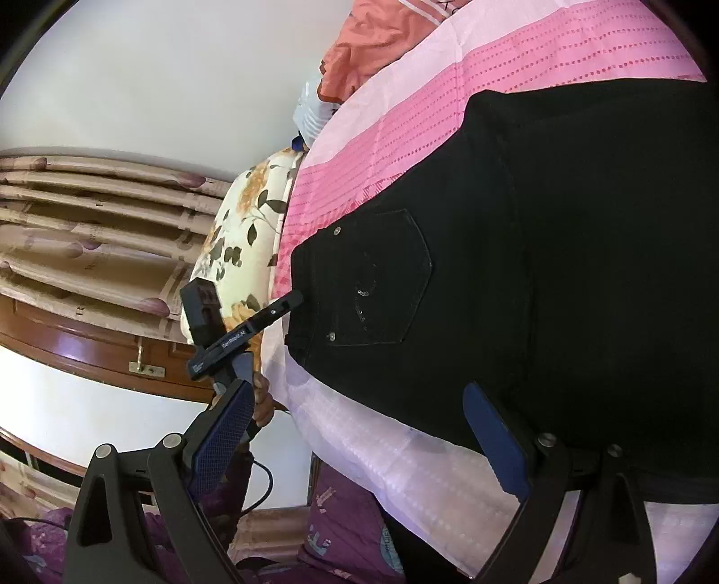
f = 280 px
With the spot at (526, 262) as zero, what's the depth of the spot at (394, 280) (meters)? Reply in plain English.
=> With the spot at (526, 262) set to zero depth, the spot at (394, 280) sits at 0.094 meters.
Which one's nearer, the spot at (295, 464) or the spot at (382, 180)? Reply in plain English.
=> Between the spot at (295, 464) and the spot at (382, 180), the lens is nearest to the spot at (382, 180).
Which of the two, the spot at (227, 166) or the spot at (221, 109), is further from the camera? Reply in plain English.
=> In terms of distance to the camera, between the spot at (227, 166) and the spot at (221, 109) the larger belongs to the spot at (227, 166).
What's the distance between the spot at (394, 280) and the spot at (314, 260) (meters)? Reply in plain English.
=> The 3D distance between the spot at (394, 280) and the spot at (314, 260) comes to 0.132 meters.
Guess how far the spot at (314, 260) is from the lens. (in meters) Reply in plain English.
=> From where the picture was taken, the spot at (314, 260) is about 0.321 meters away.
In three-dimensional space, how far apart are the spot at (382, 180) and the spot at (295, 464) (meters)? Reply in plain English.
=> Measured in 3D, the distance from the spot at (382, 180) to the spot at (295, 464) is 1.462 meters.
